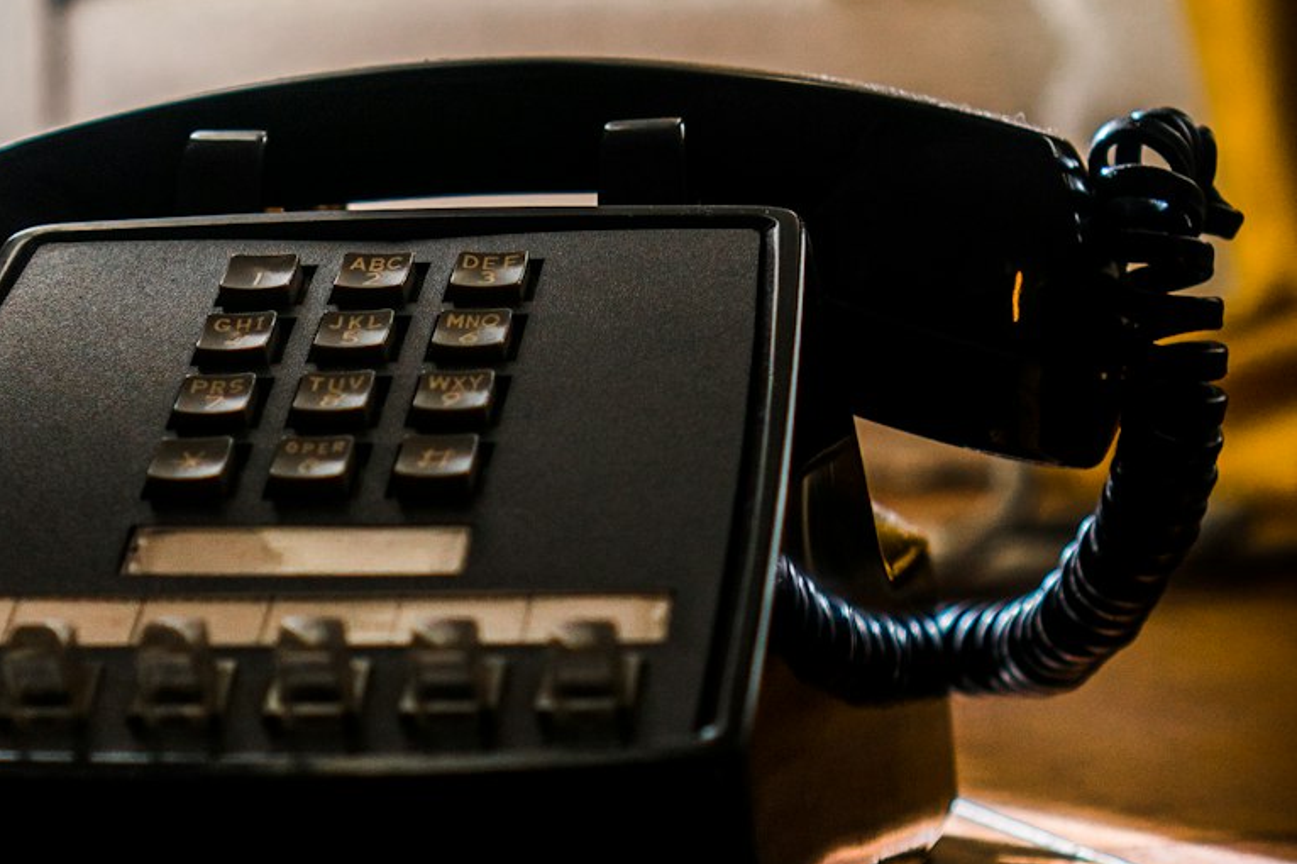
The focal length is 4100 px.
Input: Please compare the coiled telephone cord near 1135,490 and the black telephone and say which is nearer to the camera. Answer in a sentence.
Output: The black telephone is closer.
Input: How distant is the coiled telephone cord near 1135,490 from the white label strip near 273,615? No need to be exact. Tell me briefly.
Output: roughly 20 centimetres
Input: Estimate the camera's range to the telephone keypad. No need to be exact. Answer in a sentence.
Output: That's 66 centimetres.
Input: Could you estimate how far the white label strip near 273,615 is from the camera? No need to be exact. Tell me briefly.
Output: Estimated at 62 centimetres.
